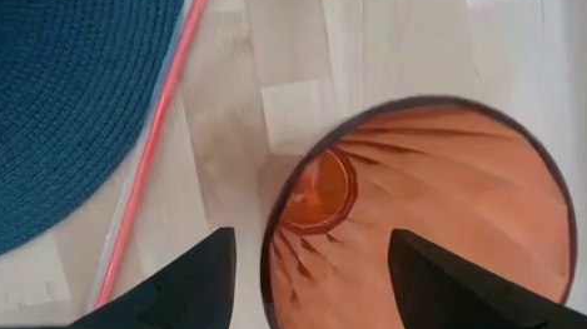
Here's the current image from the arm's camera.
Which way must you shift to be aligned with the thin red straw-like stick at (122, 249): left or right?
left

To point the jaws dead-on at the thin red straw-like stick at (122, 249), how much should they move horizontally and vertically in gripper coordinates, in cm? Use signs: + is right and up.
-10.7, -7.4

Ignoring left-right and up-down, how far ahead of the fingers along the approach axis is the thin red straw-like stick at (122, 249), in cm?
12.9

